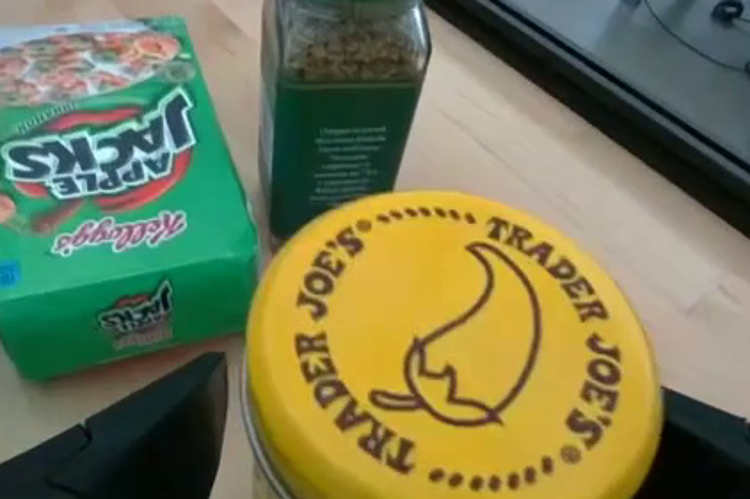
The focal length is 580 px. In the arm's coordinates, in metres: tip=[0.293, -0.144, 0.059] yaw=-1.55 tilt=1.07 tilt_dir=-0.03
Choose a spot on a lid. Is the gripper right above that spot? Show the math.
Lid: at (457, 389)
Going straight down, the gripper lands at: (388, 373)
Offset right in the picture ~ -0.001 m
Offset up in the picture ~ -0.026 m
Picture right, in the arm's axes = (cos(yaw), sin(yaw)) = (cos(-1.55), sin(-1.55)) = (0.021, -1.000)
Picture up, in the arm's axes = (-sin(yaw), cos(yaw)) = (1.000, 0.021)
Move = offset right * picture right + offset up * picture up = -0.001 * (0.021, -1.000) + (-0.026) * (1.000, 0.021) = (-0.026, 0.000) m
Target = tip + move = (0.293, -0.144) + (-0.026, 0.000) = (0.267, -0.144) m
Distance to move = sqrt((-0.026)**2 + 0.000**2) = 0.026 m
Lined up (within 0.02 m)? 0.026 >= 0.02, so no
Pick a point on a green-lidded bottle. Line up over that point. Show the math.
Green-lidded bottle: at (347, 39)
Going straight down, the gripper lands at: (388, 373)
Offset right in the picture ~ -0.009 m
Offset up in the picture ~ 0.082 m
Picture right, in the arm's axes = (cos(yaw), sin(yaw)) = (cos(-1.55), sin(-1.55)) = (0.021, -1.000)
Picture up, in the arm's axes = (-sin(yaw), cos(yaw)) = (1.000, 0.021)
Move = offset right * picture right + offset up * picture up = -0.009 * (0.021, -1.000) + 0.082 * (1.000, 0.021) = (0.082, 0.011) m
Target = tip + move = (0.293, -0.144) + (0.082, 0.011) = (0.375, -0.133) m
Distance to move = sqrt(0.082**2 + 0.011**2) = 0.083 m
Lined up before the move (within 0.02 m)? 0.083 >= 0.02, so no
